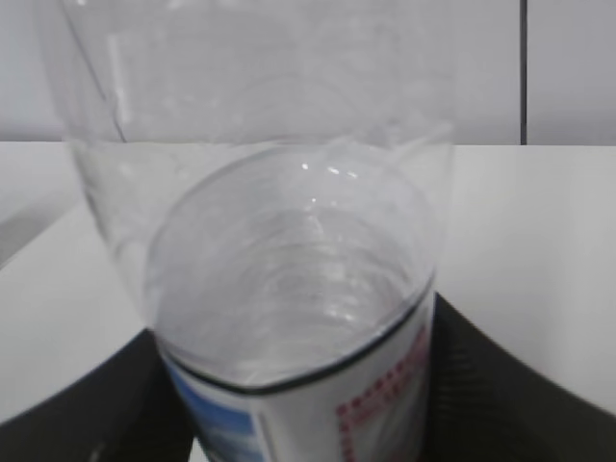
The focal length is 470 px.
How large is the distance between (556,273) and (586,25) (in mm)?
160

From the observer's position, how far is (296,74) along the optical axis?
33.4cm

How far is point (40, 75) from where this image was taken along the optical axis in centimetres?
52.7

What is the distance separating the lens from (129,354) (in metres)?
0.09

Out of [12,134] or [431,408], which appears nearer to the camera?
[431,408]

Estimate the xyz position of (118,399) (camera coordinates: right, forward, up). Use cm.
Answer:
(-2.9, 7.3, -2.9)

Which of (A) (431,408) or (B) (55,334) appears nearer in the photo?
(A) (431,408)

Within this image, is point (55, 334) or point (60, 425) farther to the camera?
point (55, 334)

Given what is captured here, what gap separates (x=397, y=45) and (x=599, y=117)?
5.55 inches

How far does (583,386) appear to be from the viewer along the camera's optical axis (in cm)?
18.1

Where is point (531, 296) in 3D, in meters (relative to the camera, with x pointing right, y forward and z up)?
(0.103, 0.221, -0.039)

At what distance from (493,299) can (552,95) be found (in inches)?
6.68

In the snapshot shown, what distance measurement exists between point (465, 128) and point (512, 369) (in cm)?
30.3

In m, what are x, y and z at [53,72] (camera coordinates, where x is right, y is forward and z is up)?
(-0.262, 0.487, 0.144)

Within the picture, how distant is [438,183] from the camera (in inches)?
12.37

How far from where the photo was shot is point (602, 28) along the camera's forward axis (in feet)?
0.93

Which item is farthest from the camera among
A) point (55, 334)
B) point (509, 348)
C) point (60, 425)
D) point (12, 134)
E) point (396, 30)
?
point (12, 134)

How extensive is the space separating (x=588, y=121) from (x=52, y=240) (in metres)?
0.40

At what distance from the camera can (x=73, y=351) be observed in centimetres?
26.4

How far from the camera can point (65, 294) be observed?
311 mm

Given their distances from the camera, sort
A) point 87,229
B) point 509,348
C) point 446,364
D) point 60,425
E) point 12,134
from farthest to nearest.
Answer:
point 12,134
point 87,229
point 509,348
point 446,364
point 60,425

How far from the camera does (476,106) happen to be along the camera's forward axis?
342 millimetres

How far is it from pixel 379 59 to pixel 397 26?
24 mm
